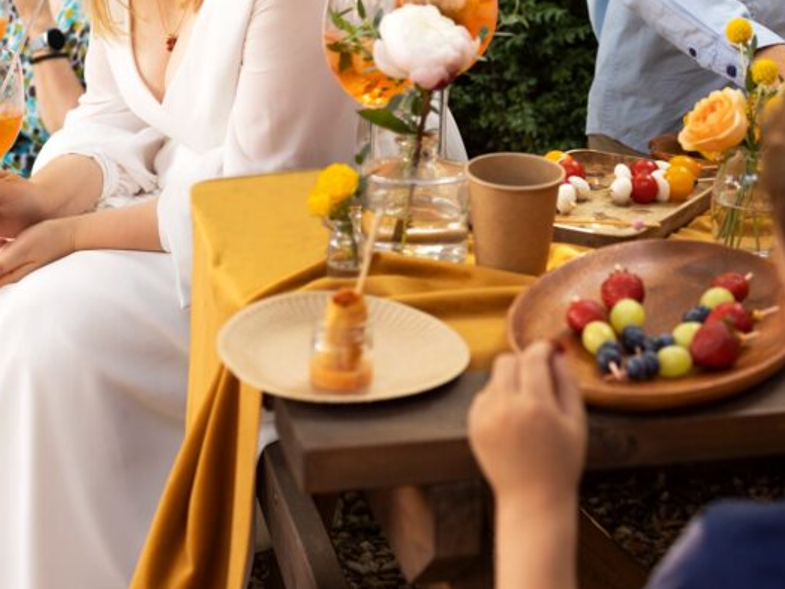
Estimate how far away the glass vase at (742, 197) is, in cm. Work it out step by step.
Edge pixels: (742, 149), (764, 258)
Physical size ≈ 13.5 cm
Apparent size = √((764 - 742)² + (258 - 149)²) = 111 px
Focal length ≈ 1440 px
Depth = focal length · physical size / apparent size = 1440 · 13.5 / 111 = 175.1 cm
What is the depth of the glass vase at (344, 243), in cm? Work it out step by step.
Edge pixels: (344, 213), (345, 277)
Physical size ≈ 7.4 cm
Apparent size = √((345 - 344)² + (277 - 213)²) = 64 px
Depth = focal length · physical size / apparent size = 1440 · 7.4 / 64 = 166.5 cm
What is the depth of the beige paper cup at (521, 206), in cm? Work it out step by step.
Edge pixels: (515, 152), (515, 273)
Physical size ≈ 14.1 cm
Apparent size = 273 - 152 = 121 px
Depth = focal length · physical size / apparent size = 1440 · 14.1 / 121 = 167.8 cm
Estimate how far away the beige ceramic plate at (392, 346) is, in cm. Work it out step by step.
Edge pixels: (216, 346), (468, 346)
Physical size ≈ 25.6 cm
Apparent size = 468 - 216 = 252 px
Depth = focal length · physical size / apparent size = 1440 · 25.6 / 252 = 146.3 cm
